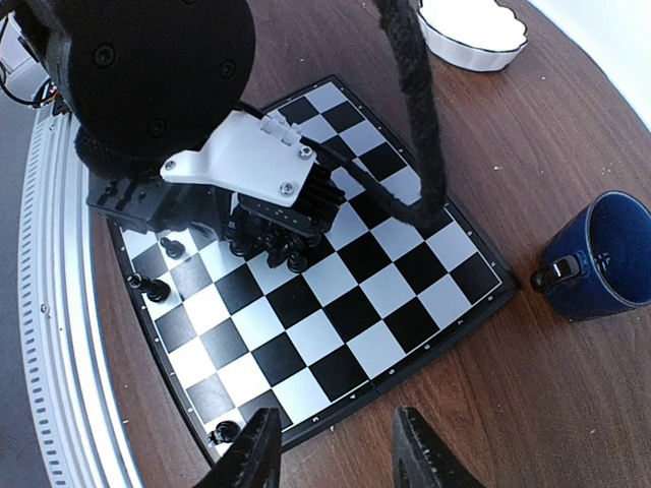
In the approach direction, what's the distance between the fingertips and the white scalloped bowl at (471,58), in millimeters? 320 millimeters
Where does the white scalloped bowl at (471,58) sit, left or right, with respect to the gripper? Right
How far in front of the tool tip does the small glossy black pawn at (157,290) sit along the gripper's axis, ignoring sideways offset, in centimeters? 15.4 centimeters
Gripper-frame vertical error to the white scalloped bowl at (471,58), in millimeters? 143 millimeters up
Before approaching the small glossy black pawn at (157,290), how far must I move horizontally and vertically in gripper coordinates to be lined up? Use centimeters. 14.3 centimeters to the left / 5.1 centimeters down
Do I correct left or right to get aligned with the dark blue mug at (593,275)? Right
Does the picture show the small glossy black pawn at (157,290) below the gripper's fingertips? No
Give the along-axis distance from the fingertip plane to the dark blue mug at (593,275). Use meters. 0.096 meters
